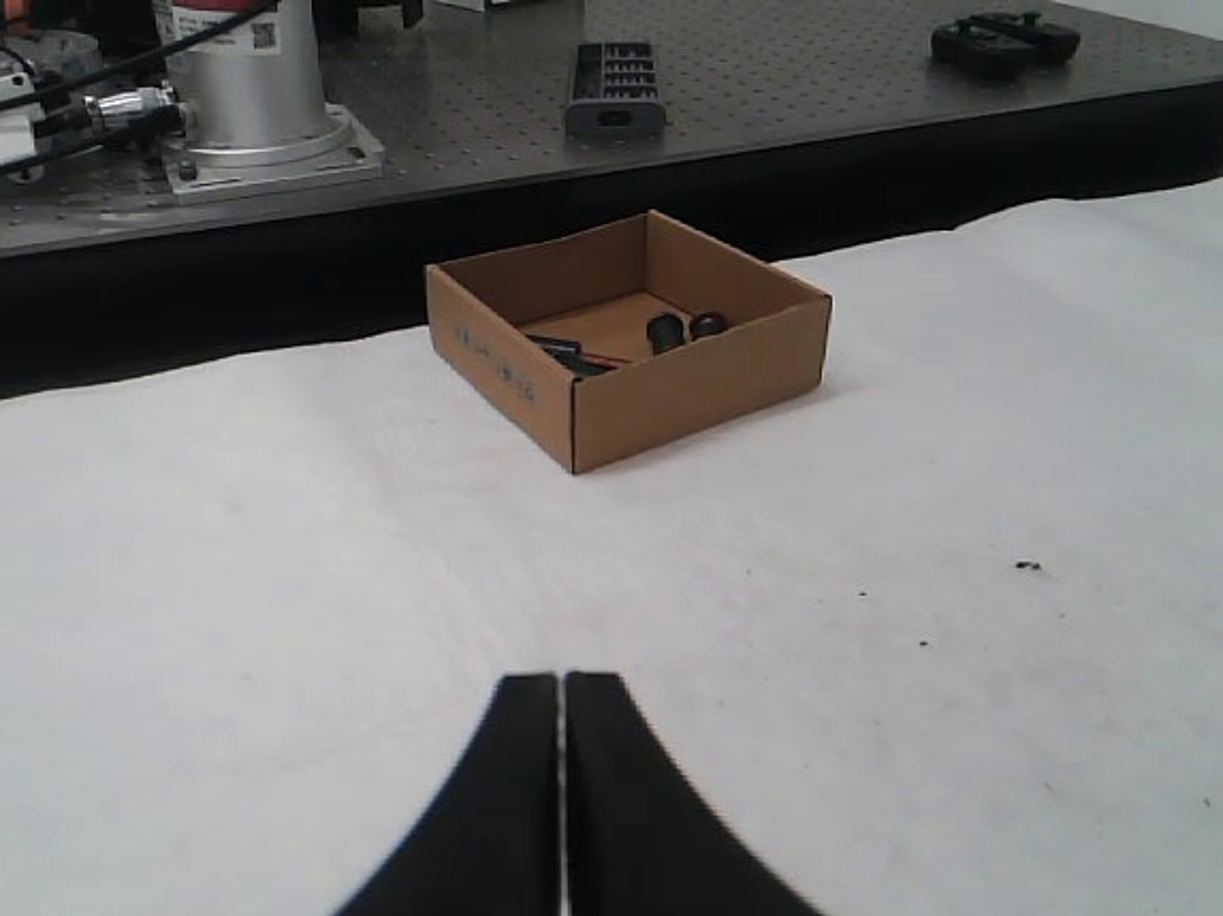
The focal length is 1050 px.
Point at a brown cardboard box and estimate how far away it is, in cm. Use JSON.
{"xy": [594, 287], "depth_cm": 61.5}
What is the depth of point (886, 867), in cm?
30.6
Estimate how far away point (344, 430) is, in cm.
51.4
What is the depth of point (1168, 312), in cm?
59.4
